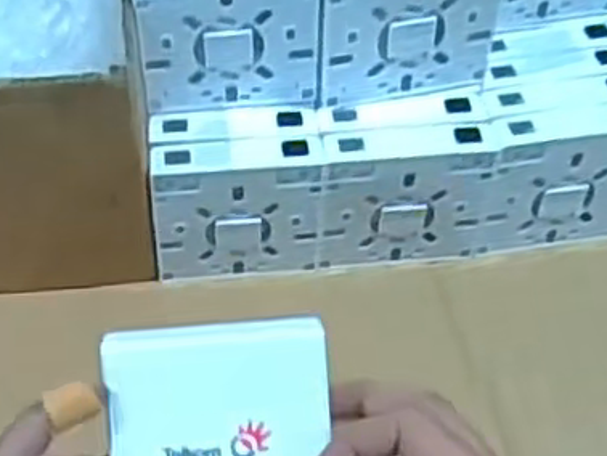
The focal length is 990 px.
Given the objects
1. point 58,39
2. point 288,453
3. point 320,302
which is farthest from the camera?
point 320,302

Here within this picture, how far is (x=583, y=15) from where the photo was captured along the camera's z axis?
22.09 inches

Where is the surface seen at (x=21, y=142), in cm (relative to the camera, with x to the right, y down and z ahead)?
(-13.0, -4.0, 44.3)

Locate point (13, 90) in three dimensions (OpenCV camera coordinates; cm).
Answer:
(-12.6, -6.0, 41.8)

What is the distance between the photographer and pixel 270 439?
379 mm

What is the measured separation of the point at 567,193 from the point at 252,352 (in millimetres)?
233

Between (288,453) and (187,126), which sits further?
(187,126)

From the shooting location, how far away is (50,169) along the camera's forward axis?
1.516 feet

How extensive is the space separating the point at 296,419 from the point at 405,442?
43 millimetres

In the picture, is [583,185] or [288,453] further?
[583,185]

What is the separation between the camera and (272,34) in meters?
0.475

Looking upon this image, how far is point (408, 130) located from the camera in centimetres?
50.2

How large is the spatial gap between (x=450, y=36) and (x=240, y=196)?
13.0cm

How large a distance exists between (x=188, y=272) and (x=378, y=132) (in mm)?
130

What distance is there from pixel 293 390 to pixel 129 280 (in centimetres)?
18.1

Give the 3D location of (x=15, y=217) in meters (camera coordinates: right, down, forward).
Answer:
(-0.145, -0.005, 0.486)

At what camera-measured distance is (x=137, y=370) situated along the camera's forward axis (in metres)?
0.373

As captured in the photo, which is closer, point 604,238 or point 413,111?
point 413,111

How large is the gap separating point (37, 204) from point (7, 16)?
0.093 meters

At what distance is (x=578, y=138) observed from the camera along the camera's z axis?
50.8 centimetres

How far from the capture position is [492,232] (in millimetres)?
550

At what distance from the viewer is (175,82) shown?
1.606 ft

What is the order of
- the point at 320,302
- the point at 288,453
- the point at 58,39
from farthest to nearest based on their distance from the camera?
the point at 320,302 > the point at 58,39 > the point at 288,453
